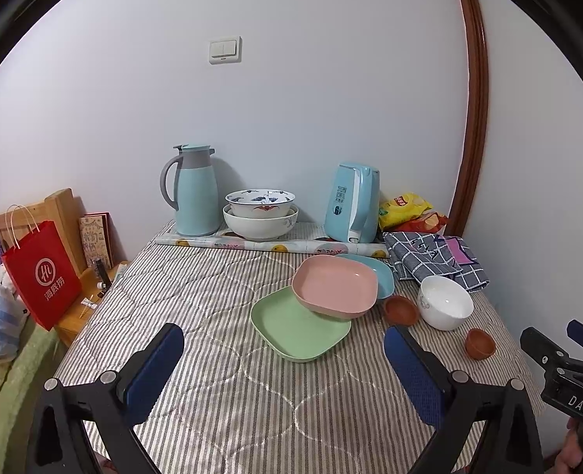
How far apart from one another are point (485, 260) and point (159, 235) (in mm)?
1005

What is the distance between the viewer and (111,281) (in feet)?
2.17

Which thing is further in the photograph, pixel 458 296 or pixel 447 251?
pixel 447 251

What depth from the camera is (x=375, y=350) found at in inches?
13.11

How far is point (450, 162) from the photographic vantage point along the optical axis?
66.7 centimetres

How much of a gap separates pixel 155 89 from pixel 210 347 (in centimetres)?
70.8

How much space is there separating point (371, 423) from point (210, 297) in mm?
346

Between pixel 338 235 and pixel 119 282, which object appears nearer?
pixel 119 282

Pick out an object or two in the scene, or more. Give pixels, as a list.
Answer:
- red bag (43, 273)

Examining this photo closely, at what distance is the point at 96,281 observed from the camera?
643mm

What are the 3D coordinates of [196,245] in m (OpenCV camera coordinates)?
(-0.235, 0.019, 0.563)

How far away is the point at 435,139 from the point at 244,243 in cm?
67.7

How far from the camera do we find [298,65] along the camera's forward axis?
1.773 feet

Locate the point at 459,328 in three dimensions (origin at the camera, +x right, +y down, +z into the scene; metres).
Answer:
(0.339, 0.174, 0.367)

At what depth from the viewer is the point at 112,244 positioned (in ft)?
2.47

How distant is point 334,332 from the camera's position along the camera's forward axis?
357 millimetres

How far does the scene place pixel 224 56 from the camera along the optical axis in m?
0.51

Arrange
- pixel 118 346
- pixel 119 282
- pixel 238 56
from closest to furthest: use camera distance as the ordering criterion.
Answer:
pixel 118 346
pixel 119 282
pixel 238 56
